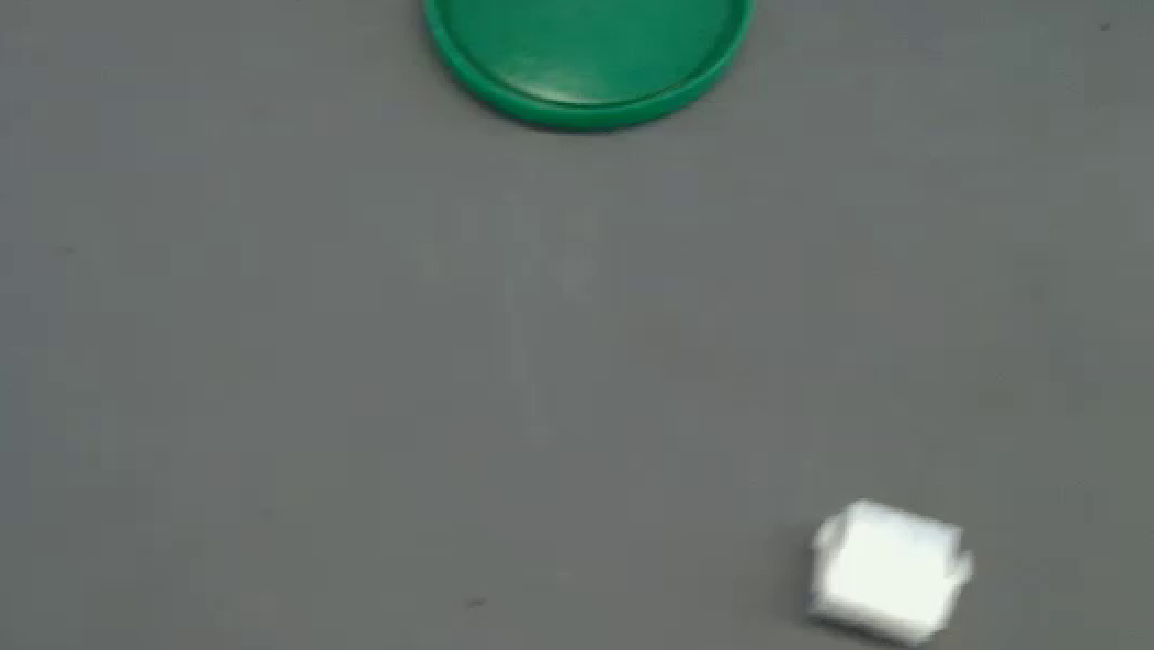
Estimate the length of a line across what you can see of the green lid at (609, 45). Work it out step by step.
Physical span ≈ 7.9 cm
Edge pixels: (437, 45), (738, 45)
Span in the image = 738 - 437 = 301 px
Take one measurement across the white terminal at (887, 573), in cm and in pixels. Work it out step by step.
Physical span ≈ 2.7 cm
Edge pixels: (869, 631), (906, 513)
Span in the image = sqrt((906 - 869)^2 + (631 - 513)^2) = 124 px
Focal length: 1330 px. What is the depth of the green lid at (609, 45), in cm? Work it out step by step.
Distance from the camera = focal length * physical span / span in the image = 1330 * 7.9 / 301 = 34.9 cm
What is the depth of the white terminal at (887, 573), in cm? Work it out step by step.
Distance from the camera = focal length * physical span / span in the image = 1330 * 2.7 / 124 = 29.0 cm
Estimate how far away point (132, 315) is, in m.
0.33
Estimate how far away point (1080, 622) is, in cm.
29.5
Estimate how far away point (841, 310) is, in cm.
32.7
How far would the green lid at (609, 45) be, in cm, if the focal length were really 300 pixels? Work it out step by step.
Distance from the camera = focal length * physical span / span in the image = 300 * 7.9 / 301 = 7.9 cm
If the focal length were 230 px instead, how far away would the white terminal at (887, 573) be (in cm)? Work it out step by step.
Distance from the camera = focal length * physical span / span in the image = 230 * 2.7 / 124 = 5.0 cm
